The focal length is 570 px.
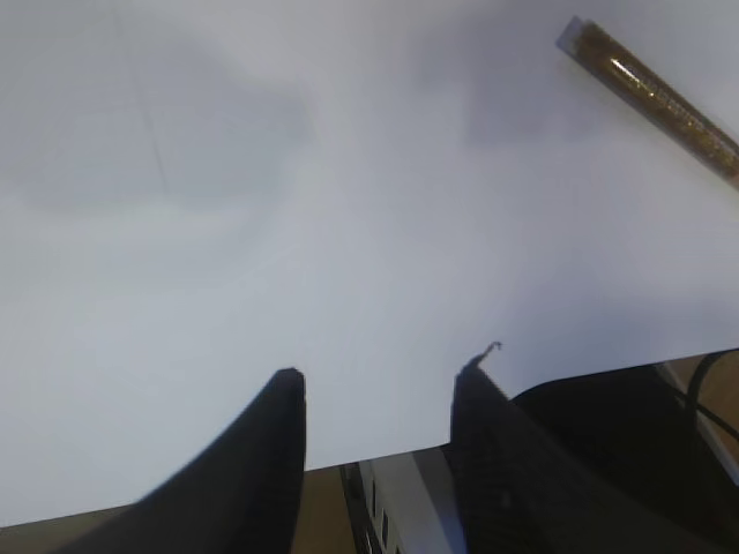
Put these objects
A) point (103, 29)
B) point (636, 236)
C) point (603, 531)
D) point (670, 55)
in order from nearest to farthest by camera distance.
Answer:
point (603, 531)
point (103, 29)
point (670, 55)
point (636, 236)

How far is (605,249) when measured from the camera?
272 millimetres

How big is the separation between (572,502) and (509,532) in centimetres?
1.3

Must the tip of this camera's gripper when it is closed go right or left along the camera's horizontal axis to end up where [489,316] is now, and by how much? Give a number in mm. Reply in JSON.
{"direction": "right", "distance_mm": 55}

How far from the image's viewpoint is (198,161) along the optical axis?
23.8 centimetres

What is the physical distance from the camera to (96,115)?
0.229 metres

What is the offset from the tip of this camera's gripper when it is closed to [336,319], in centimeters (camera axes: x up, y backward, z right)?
(0.3, -14.4, -1.8)

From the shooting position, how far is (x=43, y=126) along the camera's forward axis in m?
0.228

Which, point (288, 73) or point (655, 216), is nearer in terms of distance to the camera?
point (288, 73)

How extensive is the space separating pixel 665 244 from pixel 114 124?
25.3 centimetres

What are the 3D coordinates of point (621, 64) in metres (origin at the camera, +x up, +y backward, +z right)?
(0.081, -0.239, 0.105)

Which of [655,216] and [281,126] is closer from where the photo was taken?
[281,126]

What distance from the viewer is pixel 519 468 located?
0.080 metres

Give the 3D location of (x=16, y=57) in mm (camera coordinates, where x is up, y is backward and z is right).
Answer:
(77, -220, -136)

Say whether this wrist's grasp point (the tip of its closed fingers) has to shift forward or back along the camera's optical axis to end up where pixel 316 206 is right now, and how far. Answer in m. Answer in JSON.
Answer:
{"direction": "forward", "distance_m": 0.129}

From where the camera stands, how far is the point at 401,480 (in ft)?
2.022

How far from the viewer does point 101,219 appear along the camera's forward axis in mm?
240

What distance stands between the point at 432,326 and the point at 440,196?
62 mm

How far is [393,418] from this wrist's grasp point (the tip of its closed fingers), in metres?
0.168

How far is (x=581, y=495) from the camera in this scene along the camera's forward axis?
7.3 cm

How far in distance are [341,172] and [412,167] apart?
0.032m

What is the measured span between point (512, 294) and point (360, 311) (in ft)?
0.239

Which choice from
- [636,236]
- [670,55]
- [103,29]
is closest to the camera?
[103,29]

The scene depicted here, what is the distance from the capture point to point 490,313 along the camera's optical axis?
27.3cm

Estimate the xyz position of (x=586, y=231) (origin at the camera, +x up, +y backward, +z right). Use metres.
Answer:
(0.012, -0.268, 0.101)

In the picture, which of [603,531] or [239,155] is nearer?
[603,531]

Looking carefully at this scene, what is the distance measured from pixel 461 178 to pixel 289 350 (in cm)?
11.2
